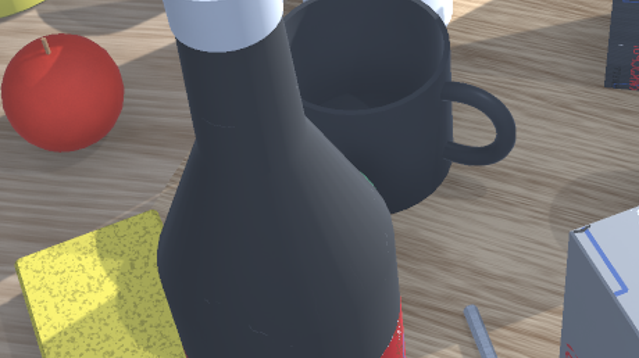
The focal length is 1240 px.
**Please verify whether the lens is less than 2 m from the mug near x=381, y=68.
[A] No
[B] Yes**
B

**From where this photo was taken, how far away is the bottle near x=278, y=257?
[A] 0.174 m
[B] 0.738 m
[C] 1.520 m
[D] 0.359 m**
D

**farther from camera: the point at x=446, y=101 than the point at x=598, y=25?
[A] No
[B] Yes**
A

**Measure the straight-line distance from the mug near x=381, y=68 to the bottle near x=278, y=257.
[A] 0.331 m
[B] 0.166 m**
A

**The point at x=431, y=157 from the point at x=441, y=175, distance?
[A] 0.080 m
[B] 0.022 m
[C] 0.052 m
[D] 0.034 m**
B

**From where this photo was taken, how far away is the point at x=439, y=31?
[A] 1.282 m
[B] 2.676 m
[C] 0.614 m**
C

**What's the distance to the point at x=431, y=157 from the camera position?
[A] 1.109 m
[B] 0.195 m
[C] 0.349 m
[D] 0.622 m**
D

